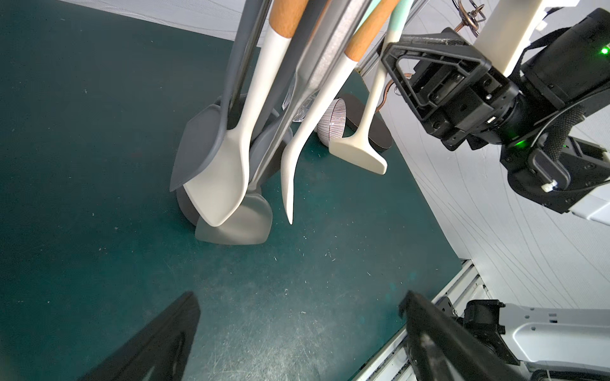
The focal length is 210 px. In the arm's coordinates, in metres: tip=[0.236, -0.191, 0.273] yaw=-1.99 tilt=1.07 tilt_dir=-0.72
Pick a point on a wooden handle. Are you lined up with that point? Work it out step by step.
Wooden handle: at (282, 20)
Where the gripper would land if lowered vertically: (212, 313)
Gap right in the image ≈ -0.032 m (measured in the arm's xy plane; from this camera angle, the point appears right of the landing spot)
Gap up in the image ≈ 0.121 m
Image right, in the arm's axes = (cos(yaw), sin(yaw)) = (cos(-1.99), sin(-1.99)) = (-0.407, -0.913)
Image up, in the arm's axes = (-sin(yaw), cos(yaw)) = (0.913, -0.407)
Move = gap right * image right + gap up * image up = -0.032 * (-0.407, -0.913) + 0.121 * (0.913, -0.407) = (0.123, -0.020) m
Goal = tip + move = (0.236, -0.191) + (0.123, -0.020) = (0.359, -0.211) m
Length of the move = sqrt(0.123^2 + (-0.020)^2) = 0.125 m
Lined up (within 0.02 m)? 0.125 >= 0.02, so no
